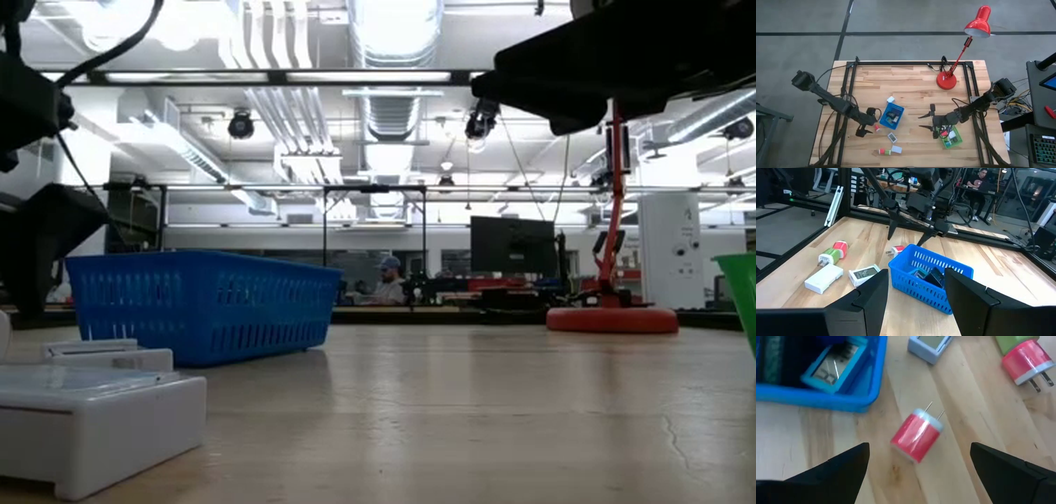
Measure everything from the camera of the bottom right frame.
Measured against the claw, the blue tray located at [826, 401] lies left.
The plug located at [917, 436] sits 8 mm from the gripper's fingertips.
